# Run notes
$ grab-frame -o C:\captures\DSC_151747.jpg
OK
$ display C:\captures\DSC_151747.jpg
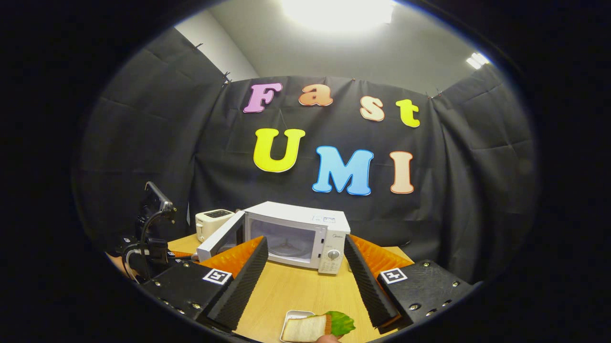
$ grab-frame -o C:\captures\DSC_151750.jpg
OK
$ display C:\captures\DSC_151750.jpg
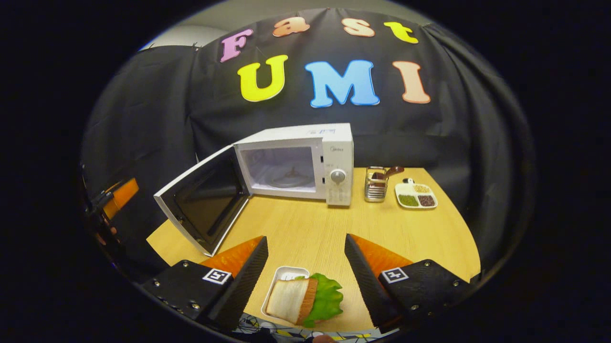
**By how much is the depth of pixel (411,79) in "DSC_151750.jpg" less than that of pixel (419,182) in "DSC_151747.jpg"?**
293 millimetres

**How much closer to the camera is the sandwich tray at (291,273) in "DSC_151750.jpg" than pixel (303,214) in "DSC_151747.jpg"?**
360 millimetres

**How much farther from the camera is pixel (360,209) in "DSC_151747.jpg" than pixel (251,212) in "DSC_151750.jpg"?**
342 millimetres

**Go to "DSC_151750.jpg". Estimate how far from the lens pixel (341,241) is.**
360 millimetres

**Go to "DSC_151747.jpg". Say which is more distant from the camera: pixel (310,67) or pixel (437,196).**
Pixel (310,67)

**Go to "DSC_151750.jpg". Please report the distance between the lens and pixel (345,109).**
676 millimetres

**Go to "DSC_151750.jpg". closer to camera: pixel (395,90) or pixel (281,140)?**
Pixel (281,140)

